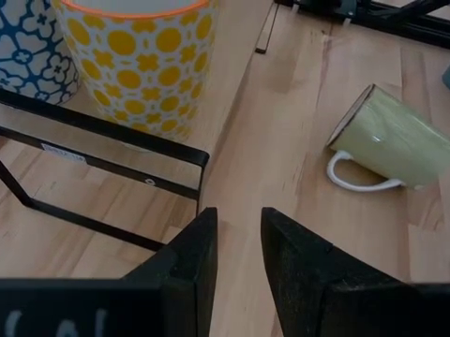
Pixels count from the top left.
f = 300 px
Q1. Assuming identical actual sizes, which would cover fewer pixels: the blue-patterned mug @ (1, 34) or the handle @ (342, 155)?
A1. the handle

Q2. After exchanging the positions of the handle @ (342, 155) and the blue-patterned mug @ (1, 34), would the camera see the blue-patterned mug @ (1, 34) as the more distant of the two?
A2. yes

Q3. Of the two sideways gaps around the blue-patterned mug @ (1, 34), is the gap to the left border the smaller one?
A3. yes

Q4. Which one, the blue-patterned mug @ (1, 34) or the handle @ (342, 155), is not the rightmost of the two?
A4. the blue-patterned mug

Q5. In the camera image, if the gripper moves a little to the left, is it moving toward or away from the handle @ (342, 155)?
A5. away from

